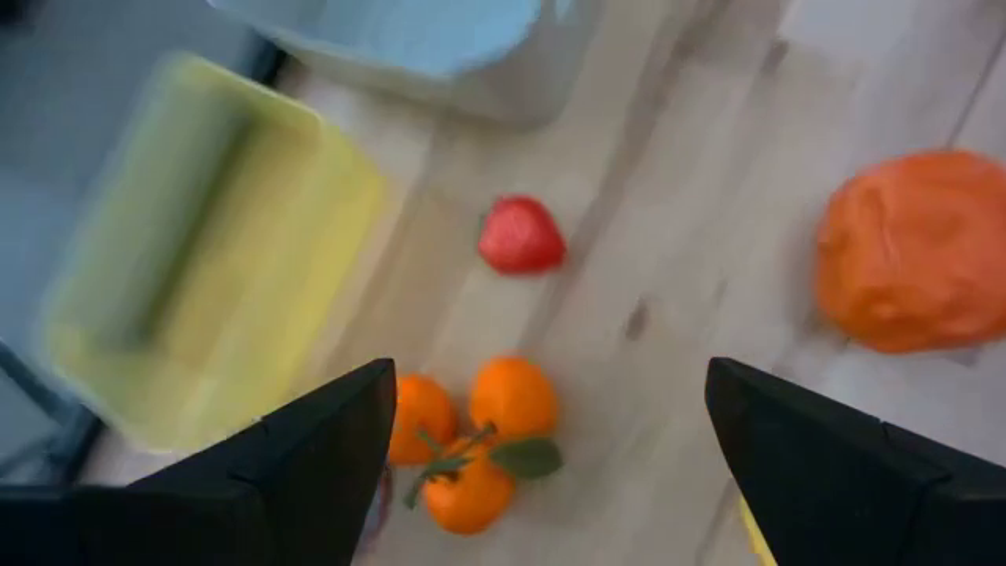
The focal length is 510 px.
The strawberry — how wide is it in reality?
Options: 18.8 centimeters | 8.8 centimeters | 4.1 centimeters
4.1 centimeters
What's the length of the vector from the strawberry near (519,236) to the leaf near (528,458)?
Options: 10.4 centimeters | 18.9 centimeters
10.4 centimeters
